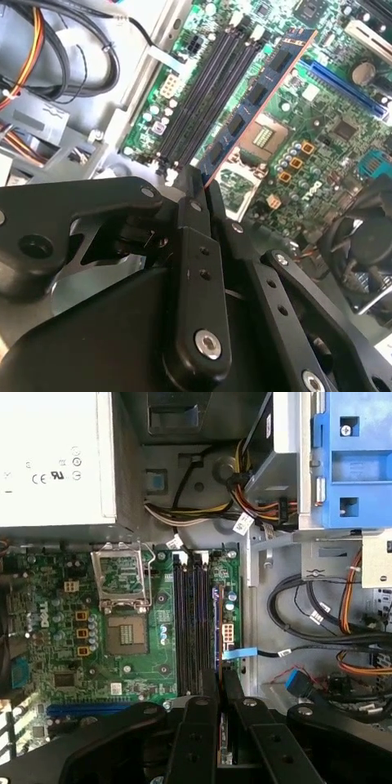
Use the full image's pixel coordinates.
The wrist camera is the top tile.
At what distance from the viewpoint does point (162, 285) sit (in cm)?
8.3

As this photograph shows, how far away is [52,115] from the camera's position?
10.43 inches

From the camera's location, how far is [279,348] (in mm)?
69

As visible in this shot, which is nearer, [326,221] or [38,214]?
[38,214]

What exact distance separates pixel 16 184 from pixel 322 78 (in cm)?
27.1

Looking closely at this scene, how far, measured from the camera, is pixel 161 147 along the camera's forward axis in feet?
1.051

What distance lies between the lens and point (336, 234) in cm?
31.1

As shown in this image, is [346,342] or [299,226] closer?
[346,342]

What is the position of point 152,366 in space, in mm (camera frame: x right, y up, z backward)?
(-8, -33, -61)

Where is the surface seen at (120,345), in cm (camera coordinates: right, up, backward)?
(-1.5, -2.9, -6.1)

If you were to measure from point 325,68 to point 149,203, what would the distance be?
25.0 cm

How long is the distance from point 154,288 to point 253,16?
265mm

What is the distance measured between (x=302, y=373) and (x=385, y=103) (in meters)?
0.315

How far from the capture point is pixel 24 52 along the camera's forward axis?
29.0 cm

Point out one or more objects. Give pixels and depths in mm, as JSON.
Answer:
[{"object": "ram", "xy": [254, 99], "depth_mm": 149}]

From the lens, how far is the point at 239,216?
345mm

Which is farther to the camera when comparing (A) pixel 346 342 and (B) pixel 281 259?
(B) pixel 281 259

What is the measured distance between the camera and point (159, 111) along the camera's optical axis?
0.307 meters
